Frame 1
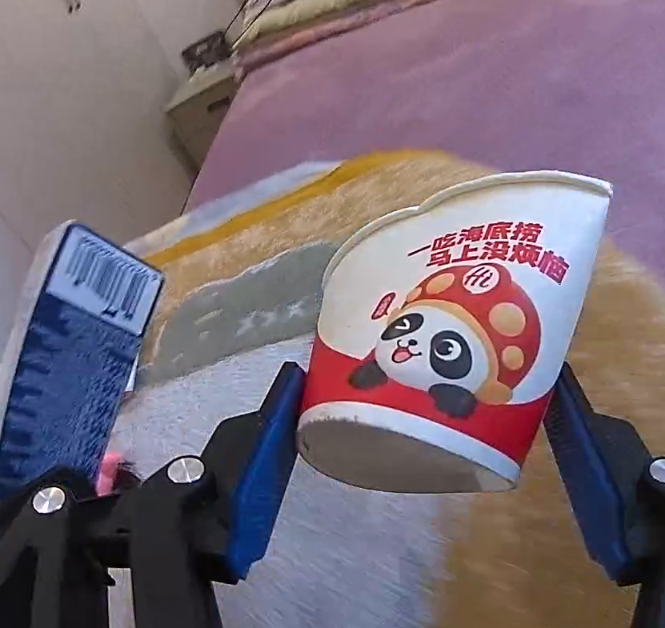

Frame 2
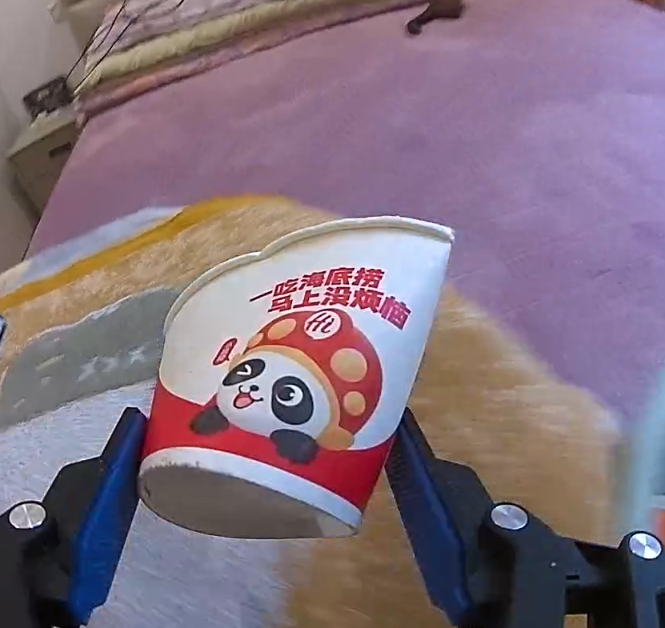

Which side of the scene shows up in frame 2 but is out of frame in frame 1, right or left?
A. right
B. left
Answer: A.
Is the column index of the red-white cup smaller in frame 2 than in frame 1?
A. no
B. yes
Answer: B.
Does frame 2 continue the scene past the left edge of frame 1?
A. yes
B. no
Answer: B.
